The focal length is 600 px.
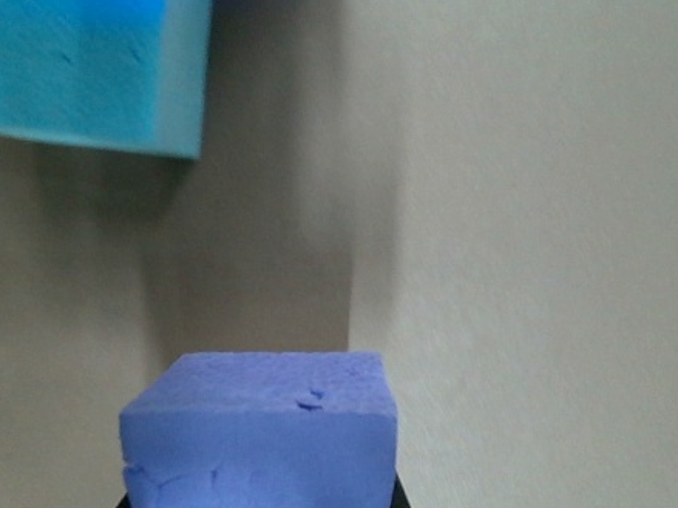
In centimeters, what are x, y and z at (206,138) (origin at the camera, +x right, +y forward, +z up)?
(-4.6, 20.3, 4.0)

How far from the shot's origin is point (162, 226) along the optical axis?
0.671 feet

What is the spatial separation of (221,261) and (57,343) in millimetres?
66

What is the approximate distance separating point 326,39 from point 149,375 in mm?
132

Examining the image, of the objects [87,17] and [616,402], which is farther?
[616,402]

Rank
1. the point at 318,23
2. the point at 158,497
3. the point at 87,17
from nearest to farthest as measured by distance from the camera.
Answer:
the point at 158,497 → the point at 87,17 → the point at 318,23

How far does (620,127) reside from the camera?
8.21 inches

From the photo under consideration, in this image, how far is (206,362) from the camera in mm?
159

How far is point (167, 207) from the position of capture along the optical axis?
0.20 meters

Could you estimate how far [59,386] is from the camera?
208 mm

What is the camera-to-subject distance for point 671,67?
0.21m

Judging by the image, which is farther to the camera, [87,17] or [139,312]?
[139,312]

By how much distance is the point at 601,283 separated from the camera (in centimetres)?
21.4

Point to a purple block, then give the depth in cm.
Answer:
[260,496], 11.8 cm

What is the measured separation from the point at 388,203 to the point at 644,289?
0.315 ft

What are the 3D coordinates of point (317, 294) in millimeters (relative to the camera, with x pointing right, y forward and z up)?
(-8, 210, -14)

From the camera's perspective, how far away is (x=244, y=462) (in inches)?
4.63

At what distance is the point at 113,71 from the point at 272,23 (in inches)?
2.97
